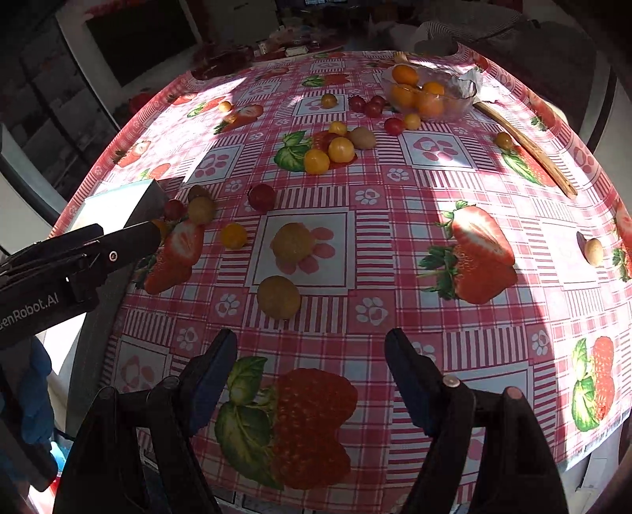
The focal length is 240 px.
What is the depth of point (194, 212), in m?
0.192
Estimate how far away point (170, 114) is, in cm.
42.4
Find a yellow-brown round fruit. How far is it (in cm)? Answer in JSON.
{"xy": [277, 295], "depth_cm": 13.7}
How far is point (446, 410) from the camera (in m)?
0.057
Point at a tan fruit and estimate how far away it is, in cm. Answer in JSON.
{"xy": [202, 207], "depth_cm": 19.1}
